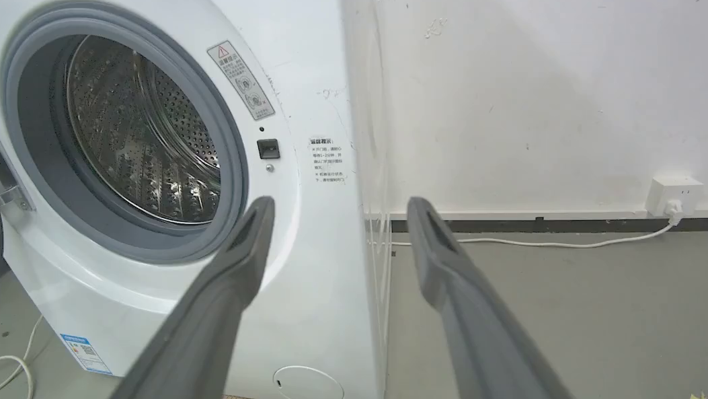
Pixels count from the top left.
Compute the norm of the vector from the spot at x=596, y=329 to the spot at x=407, y=44. Measure in cm. approx. 75.0 cm
Report the point-to-point distance between the spot at x=538, y=256 and the spot at x=444, y=241. Measure in cm. approx. 92.6 cm
Give me the depth of the spot at x=226, y=296. Measure in cm. approx. 7.6 cm
If I'm looking through this camera, how far away is the spot at x=530, y=114? Measure in cm. approx. 83.6 cm
depth from camera for the spot at x=271, y=369
Measure in cm. approx. 51.8 cm
depth from camera for the spot at x=444, y=241
Measure in cm. approx. 10.1 cm
distance from camera to the spot at x=407, y=44? Measure in cm. approx. 80.1 cm
